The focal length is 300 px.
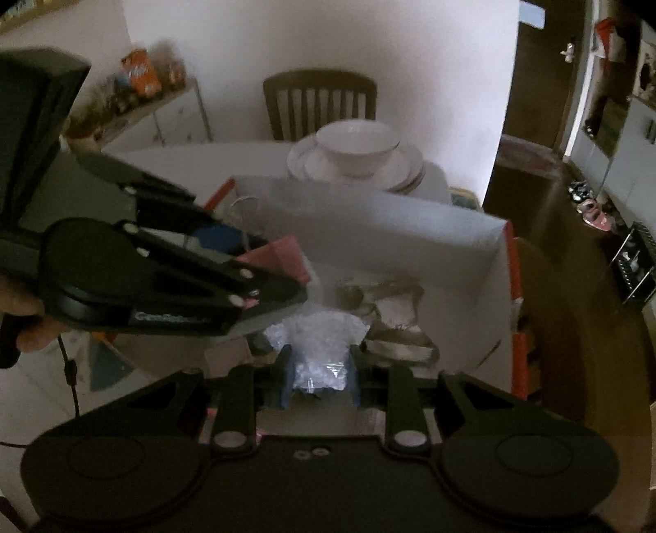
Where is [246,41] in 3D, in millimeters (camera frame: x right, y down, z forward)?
(-301, -958, 923)

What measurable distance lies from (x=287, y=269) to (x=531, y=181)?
7.895 ft

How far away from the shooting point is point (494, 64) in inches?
29.84

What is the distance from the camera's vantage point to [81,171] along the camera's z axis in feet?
0.377

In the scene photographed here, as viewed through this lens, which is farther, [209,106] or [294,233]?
[209,106]

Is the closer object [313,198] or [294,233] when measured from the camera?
[313,198]

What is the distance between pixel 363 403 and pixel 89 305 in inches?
3.92

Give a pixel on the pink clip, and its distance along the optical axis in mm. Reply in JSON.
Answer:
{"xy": [286, 254], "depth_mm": 202}

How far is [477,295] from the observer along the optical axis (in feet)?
0.981

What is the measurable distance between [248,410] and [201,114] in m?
1.502

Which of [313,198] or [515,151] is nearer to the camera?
[313,198]

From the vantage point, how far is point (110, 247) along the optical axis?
97 mm

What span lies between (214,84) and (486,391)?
147.0 cm

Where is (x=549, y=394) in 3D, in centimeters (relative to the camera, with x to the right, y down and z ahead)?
(25.5, 12.8, 25.3)

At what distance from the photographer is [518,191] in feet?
5.718

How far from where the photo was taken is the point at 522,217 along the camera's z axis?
1573 mm

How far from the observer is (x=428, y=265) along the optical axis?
30.7cm

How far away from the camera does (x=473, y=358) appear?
9.90 inches
